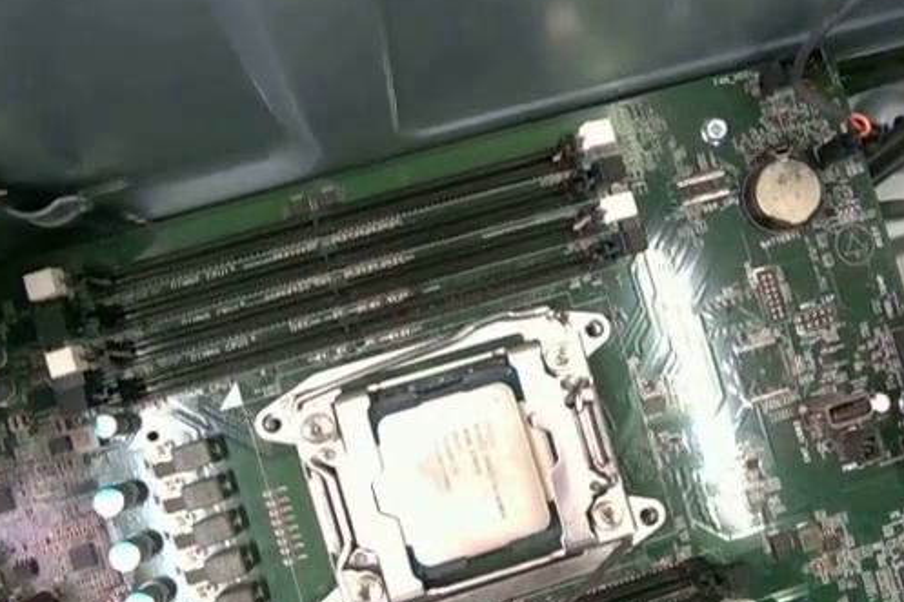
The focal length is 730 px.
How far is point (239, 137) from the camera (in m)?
0.170
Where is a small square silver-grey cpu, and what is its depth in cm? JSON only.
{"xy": [464, 466], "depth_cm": 19.6}
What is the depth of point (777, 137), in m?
0.216
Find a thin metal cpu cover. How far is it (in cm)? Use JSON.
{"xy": [348, 515], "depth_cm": 19.7}
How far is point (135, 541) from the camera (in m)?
0.190
